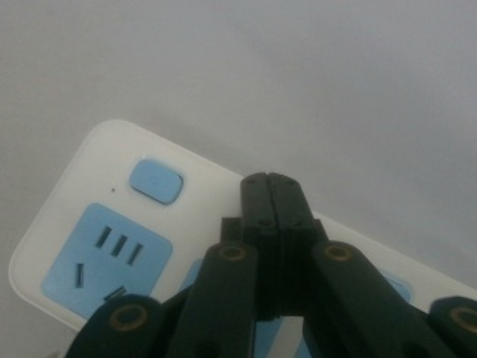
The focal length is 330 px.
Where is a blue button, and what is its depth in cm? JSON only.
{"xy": [154, 179], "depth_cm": 11.3}
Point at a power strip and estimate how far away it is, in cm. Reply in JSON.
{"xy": [122, 233], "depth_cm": 11.0}
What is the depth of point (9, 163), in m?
0.15
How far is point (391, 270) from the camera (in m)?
0.11
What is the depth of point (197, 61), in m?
0.16
